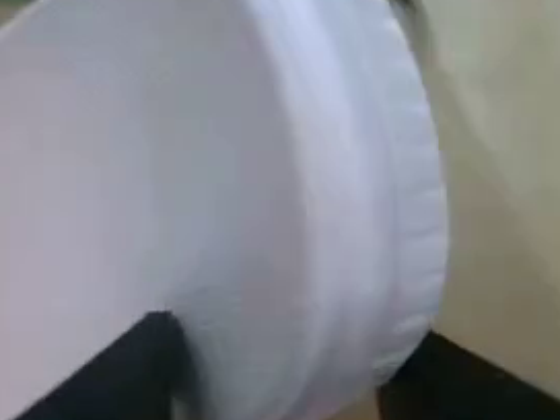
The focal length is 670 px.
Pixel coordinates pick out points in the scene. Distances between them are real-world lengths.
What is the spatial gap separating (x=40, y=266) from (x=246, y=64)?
0.070m

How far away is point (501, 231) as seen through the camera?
0.313m

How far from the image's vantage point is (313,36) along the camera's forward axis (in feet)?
0.290

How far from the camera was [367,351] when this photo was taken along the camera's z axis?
91 millimetres

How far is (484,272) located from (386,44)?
0.235 m

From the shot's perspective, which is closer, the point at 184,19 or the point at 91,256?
the point at 184,19

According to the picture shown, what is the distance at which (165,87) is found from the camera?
4.20 inches

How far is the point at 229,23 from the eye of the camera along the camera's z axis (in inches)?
3.69

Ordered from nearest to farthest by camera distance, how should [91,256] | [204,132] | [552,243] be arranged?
[204,132]
[91,256]
[552,243]

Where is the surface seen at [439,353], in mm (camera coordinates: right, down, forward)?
(22, 20, 93)

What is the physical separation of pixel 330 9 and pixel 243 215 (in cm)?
3.1

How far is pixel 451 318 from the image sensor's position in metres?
0.309

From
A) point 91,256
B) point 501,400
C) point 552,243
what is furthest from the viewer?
point 552,243

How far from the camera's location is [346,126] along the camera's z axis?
0.286 feet

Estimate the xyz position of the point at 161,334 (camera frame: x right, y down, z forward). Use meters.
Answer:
(-0.017, 0.018, 0.096)

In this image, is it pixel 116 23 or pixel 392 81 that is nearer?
pixel 392 81

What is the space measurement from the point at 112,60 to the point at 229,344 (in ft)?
0.175

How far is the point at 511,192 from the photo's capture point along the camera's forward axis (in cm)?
31.7

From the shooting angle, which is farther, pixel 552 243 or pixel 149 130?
pixel 552 243

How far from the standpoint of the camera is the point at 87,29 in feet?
0.392

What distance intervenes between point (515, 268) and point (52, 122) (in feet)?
0.770

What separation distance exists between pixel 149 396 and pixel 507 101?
290 millimetres

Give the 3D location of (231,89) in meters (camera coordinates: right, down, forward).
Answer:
(-0.007, -0.017, 0.095)
